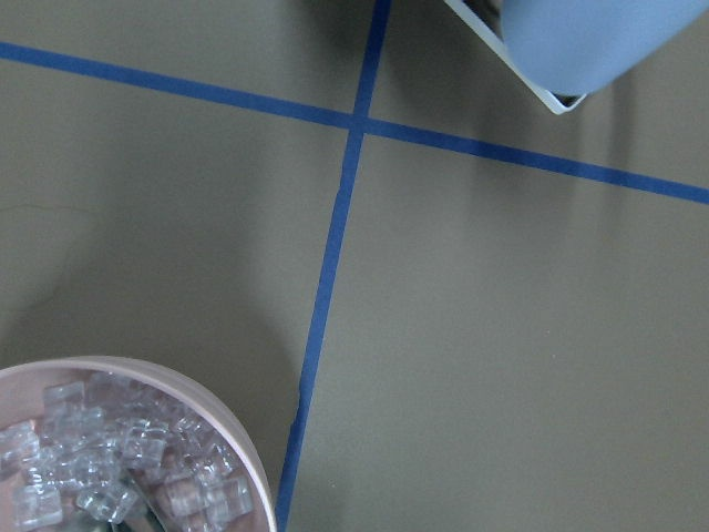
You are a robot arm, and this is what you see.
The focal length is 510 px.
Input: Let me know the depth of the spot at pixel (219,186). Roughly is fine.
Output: 33 cm
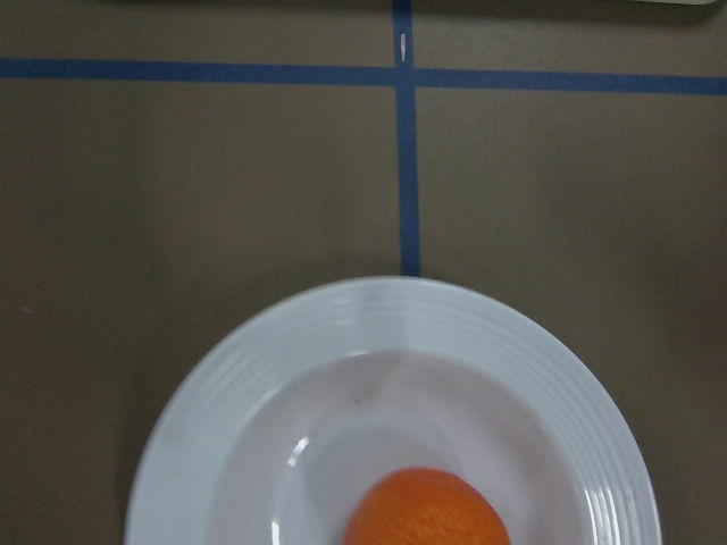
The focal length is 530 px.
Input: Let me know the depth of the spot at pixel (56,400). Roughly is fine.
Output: 24 cm
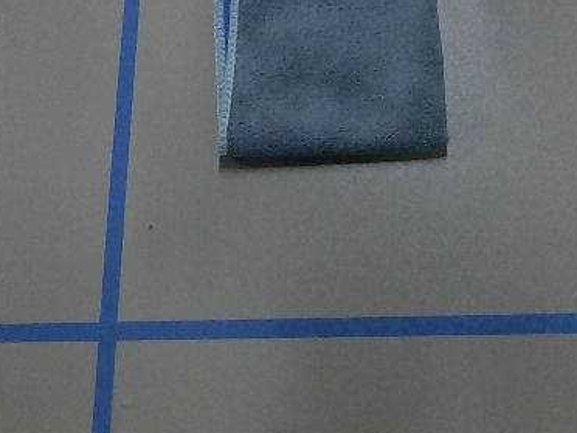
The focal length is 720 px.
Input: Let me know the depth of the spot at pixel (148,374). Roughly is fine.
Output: 38 cm
